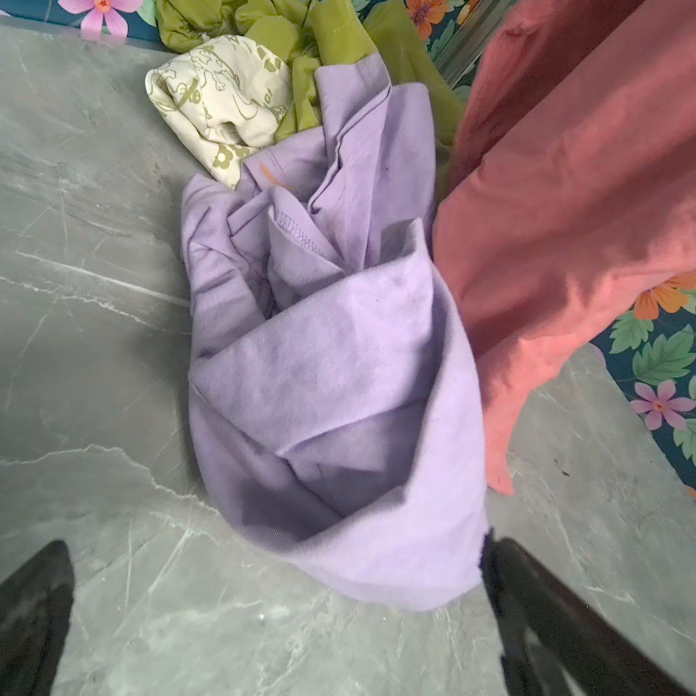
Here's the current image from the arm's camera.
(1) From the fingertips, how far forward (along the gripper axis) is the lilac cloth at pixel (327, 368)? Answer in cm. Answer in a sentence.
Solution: For the fingertips to be even with the lilac cloth at pixel (327, 368), the arm must advance 10.2 centimetres.
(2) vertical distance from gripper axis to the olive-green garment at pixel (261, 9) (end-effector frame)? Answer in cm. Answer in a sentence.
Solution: In the gripper frame, the vertical correction needed to align with the olive-green garment at pixel (261, 9) is 15.3 centimetres up.
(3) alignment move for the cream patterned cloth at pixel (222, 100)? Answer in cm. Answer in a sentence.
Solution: Relative to where the gripper currently aims, the cream patterned cloth at pixel (222, 100) lies 4.0 centimetres left and 8.7 centimetres up.
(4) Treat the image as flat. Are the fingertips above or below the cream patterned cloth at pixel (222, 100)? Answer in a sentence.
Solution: The fingertips appear below the cream patterned cloth at pixel (222, 100) in the image.
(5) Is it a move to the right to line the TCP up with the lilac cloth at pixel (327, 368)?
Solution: yes
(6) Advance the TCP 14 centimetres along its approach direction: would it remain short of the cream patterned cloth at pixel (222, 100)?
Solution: yes
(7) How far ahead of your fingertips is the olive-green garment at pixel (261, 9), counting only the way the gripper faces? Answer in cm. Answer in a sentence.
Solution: Ignoring sideways offset, the olive-green garment at pixel (261, 9) is ahead of the fingertips along the tool axis by 37.7 centimetres.
